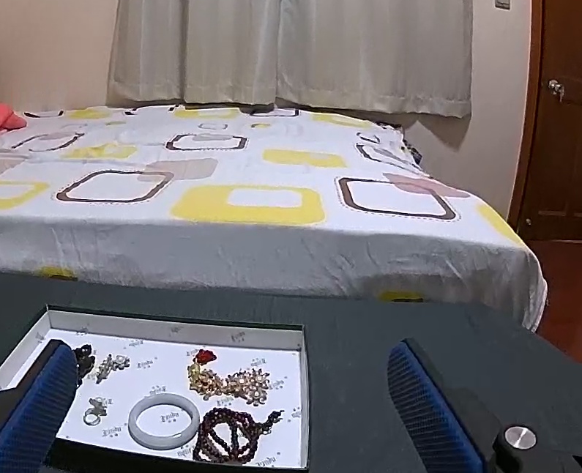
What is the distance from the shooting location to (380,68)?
1.90 m

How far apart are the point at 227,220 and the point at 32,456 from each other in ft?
2.10

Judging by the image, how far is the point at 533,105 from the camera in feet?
6.55

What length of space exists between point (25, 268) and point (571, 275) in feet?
7.32

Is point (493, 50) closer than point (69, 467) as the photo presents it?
No

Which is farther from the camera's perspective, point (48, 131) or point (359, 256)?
point (48, 131)

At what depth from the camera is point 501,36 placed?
188.8 centimetres

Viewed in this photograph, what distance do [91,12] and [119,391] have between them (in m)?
2.06

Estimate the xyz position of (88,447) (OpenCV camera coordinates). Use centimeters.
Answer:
(-16.5, 18.0, 32.2)

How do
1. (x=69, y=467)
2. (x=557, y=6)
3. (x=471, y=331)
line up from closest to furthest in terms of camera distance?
(x=69, y=467)
(x=471, y=331)
(x=557, y=6)

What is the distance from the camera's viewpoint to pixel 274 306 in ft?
2.15

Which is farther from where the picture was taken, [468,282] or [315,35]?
[315,35]

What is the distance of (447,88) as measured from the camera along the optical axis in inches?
76.37

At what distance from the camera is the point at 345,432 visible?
16.45 inches

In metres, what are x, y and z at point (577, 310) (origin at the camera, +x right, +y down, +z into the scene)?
(1.228, 0.312, 1.624)

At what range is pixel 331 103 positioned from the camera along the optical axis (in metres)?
1.95

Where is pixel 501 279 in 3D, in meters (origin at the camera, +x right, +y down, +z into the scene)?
(0.362, 0.073, 0.713)

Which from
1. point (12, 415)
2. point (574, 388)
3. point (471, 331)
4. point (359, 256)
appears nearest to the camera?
point (12, 415)

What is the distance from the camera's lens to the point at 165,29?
1851mm

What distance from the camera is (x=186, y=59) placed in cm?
186.9

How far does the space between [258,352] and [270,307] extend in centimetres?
13.3

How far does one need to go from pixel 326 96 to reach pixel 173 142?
0.89 metres

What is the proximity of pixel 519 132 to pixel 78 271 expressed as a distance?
214.7 centimetres
